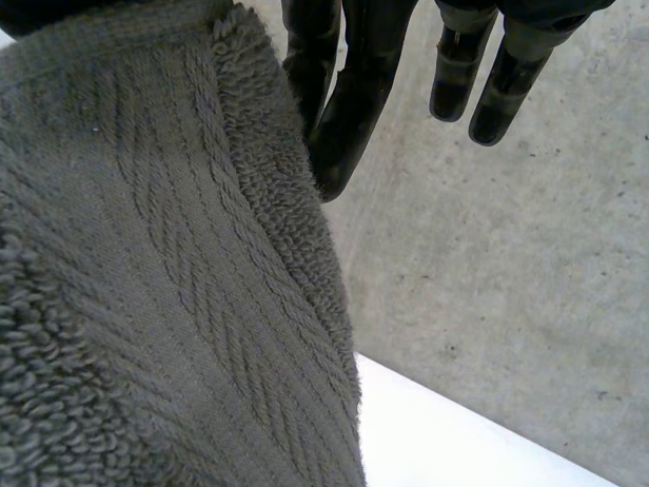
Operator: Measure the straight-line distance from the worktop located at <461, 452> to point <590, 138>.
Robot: About 0.452 metres.
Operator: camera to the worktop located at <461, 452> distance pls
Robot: About 0.534 metres.
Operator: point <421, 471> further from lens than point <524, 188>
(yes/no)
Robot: No.
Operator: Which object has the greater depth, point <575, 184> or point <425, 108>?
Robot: Point <425, 108>.
